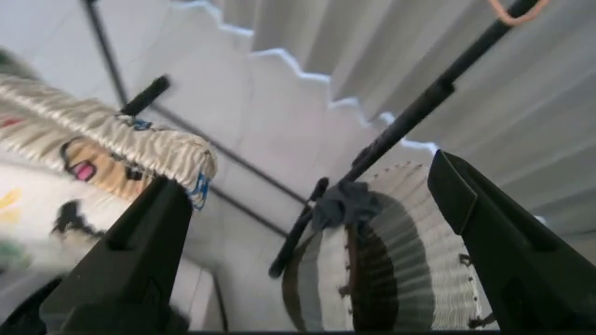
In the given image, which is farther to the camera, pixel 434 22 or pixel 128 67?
pixel 128 67

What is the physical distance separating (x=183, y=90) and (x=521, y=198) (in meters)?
1.49

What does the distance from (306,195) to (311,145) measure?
21.7 cm

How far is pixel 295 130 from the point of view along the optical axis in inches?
47.98

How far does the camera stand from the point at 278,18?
1.22 m

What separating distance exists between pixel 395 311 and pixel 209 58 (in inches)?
45.38

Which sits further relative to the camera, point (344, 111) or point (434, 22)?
point (344, 111)

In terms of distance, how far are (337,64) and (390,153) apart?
44.0 centimetres

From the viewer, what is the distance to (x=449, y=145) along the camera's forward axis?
1.29 meters

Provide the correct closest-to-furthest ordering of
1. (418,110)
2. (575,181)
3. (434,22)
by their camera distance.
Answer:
(418,110)
(434,22)
(575,181)

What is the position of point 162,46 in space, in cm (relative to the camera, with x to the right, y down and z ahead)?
(-53.9, -48.7, 121.7)

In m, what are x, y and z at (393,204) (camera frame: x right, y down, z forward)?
(0.281, 0.110, 0.861)

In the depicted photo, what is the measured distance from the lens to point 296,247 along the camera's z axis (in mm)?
993

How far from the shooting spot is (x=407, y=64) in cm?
107.1

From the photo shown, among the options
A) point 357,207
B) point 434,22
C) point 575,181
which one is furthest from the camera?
point 575,181

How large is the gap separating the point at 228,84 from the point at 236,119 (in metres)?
0.17

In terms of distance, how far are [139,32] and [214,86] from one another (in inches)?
15.09

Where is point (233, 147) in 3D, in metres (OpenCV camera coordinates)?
(-0.227, -0.068, 1.108)

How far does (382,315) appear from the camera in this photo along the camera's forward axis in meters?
0.88

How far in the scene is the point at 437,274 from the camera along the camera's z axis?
74.0cm

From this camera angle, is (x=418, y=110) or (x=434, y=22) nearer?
(x=418, y=110)

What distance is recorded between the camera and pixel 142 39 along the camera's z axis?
1.20 metres

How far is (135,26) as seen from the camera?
1.22 meters
